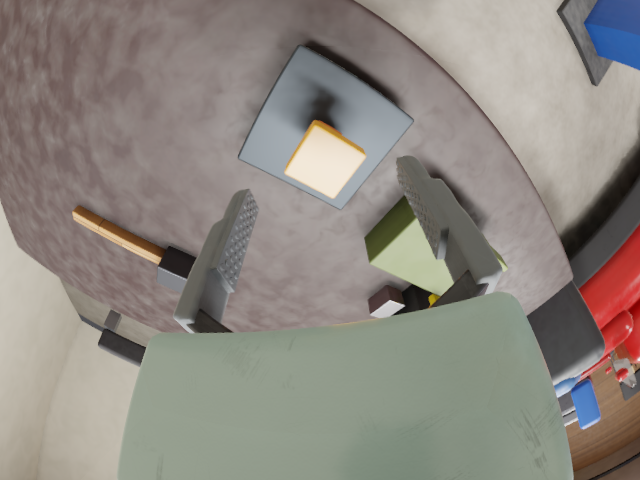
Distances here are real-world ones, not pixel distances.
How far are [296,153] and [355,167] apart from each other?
4.3 centimetres

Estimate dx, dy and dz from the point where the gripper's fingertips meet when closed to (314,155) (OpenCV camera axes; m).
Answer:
(-0.006, -0.028, 0.034)

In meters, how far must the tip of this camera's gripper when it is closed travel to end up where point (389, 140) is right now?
0.130

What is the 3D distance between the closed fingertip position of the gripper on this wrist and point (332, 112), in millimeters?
113

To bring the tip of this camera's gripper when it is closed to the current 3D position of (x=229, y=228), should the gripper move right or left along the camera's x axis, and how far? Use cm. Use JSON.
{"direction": "left", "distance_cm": 4.3}

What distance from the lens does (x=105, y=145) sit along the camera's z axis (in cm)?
24.4

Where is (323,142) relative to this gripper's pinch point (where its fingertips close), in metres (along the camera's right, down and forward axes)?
(0.000, -0.035, 0.027)

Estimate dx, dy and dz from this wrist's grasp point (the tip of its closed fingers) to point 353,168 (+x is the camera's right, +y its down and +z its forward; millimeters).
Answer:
(22, -21, 40)

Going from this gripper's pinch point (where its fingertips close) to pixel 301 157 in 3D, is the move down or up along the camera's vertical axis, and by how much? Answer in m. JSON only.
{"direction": "up", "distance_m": 0.027}

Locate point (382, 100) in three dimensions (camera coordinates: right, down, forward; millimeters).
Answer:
(57, -127, 195)

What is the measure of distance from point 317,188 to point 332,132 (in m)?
0.044

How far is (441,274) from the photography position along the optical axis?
34.2 centimetres

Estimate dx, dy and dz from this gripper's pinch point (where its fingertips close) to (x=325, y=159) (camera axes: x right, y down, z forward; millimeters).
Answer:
(2, -26, 36)

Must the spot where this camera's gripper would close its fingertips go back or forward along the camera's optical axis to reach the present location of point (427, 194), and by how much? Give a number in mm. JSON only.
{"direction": "back", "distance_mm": 41}

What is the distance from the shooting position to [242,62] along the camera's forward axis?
0.203 m

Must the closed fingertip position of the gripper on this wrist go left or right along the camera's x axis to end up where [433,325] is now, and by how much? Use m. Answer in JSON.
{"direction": "right", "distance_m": 0.017}

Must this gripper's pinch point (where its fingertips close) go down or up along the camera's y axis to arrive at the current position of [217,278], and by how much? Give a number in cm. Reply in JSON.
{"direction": "down", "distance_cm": 4.6}

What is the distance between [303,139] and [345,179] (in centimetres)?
4.3

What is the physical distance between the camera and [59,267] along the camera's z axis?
438 millimetres

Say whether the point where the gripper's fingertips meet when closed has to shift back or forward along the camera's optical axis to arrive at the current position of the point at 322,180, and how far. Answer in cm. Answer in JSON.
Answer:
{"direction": "forward", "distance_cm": 4.7}
